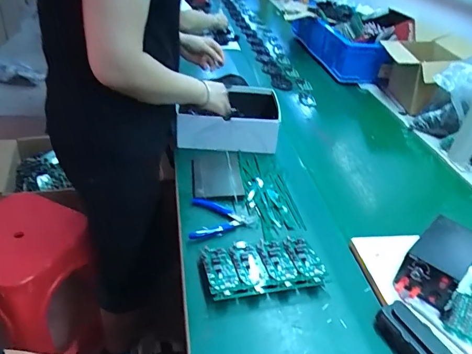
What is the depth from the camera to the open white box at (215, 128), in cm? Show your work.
Edge pixels: (176, 115), (281, 121)
Actual span across the line of sight ≈ 27.1 cm
Span in the image = √((281 − 176)² + (121 − 115)²) = 105 px
Focal length ≈ 390 px
Distance from the camera = focal length × actual span / span in the image = 390 × 27.1 / 105 = 100.7 cm
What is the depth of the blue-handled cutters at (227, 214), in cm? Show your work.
Edge pixels: (188, 237), (255, 218)
Actual span across the line of sight ≈ 13.0 cm
Span in the image = √((255 − 188)² + (237 − 218)²) = 70 px
Distance from the camera = focal length × actual span / span in the image = 390 × 13.0 / 70 = 72.4 cm
